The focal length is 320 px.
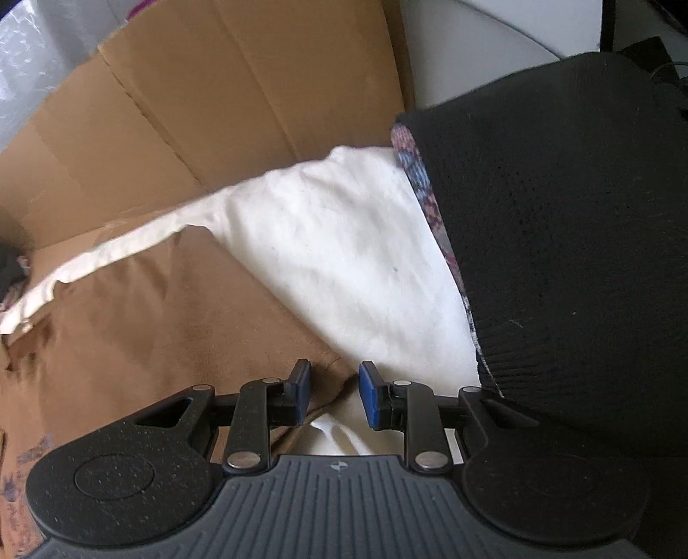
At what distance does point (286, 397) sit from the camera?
0.099 meters

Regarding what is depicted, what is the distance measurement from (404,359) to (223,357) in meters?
0.098

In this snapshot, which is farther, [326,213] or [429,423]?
[326,213]

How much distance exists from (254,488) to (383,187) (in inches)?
7.71

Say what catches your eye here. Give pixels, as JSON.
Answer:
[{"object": "black knit", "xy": [559, 236]}]

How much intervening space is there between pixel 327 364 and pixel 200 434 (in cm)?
9.0

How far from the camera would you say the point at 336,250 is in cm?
19.6

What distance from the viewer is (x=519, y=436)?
2.32 inches

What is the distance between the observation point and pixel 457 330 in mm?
168

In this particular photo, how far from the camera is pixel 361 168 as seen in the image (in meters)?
0.217

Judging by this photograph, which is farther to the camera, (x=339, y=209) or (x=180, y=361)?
(x=339, y=209)

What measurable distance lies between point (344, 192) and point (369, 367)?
12.9cm

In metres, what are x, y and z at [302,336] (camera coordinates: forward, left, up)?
(0.165, 0.024, -0.023)

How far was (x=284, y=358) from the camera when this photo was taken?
6.25 inches

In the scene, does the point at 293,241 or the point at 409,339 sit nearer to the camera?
the point at 409,339

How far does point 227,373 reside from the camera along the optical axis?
0.522 ft

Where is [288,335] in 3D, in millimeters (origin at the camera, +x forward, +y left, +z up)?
(166, 31, -23)

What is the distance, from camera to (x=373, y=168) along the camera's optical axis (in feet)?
0.705
